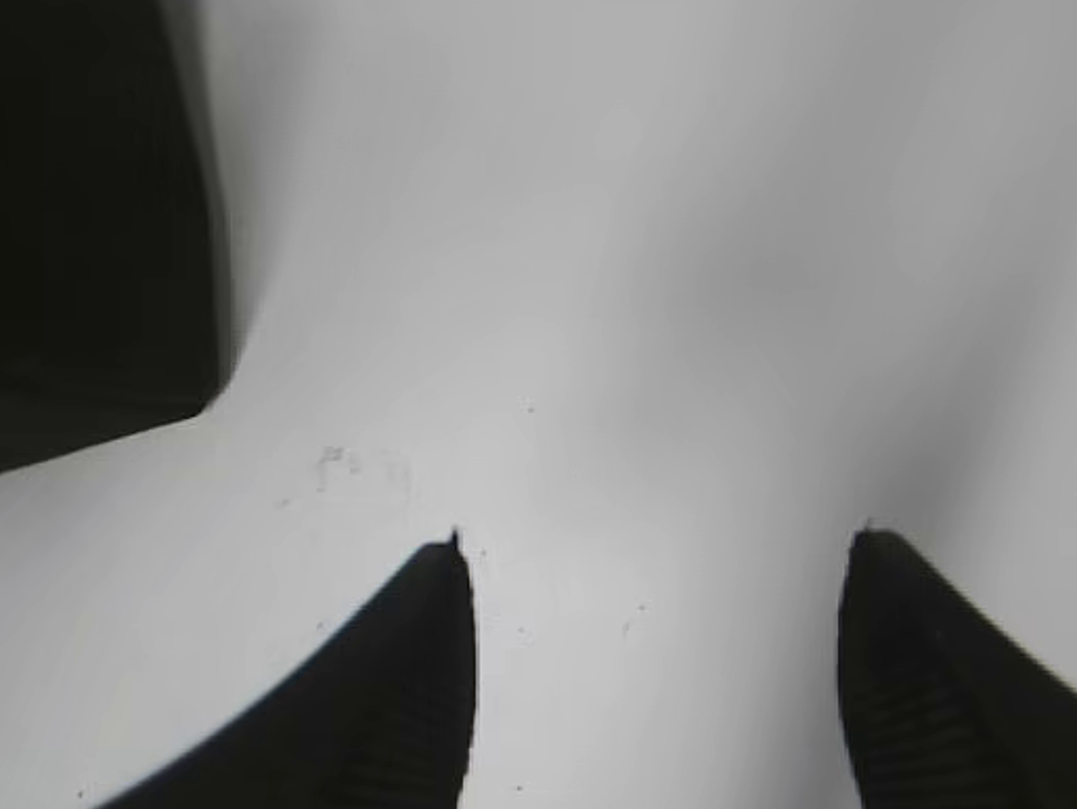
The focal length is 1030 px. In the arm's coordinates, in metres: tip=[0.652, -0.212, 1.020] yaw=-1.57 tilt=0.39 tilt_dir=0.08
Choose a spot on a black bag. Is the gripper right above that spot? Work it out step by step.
Black bag: pixel (91, 198)
Where the gripper would land: (669, 458)
Error right in the picture ≈ -0.157 m
Error up in the picture ≈ 0.076 m
Picture right, in the arm's axes = (cos(yaw), sin(yaw)) = (cos(-1.57), sin(-1.57)) = (0.001, -1.000)
Picture up, in the arm's axes = (-sin(yaw), cos(yaw)) = (1.000, 0.001)
Move = error right × picture right + error up × picture up = -0.157 × (0.001, -1.000) + 0.076 × (1.000, 0.001) = (0.076, 0.157) m
Goal = tip + move = (0.652, -0.212) + (0.076, 0.157) = (0.728, -0.055) m
Distance to move = √(0.076² + 0.157²) = 0.174 m
Lined up (within 0.02 m)? 0.174 ≥ 0.02, so no
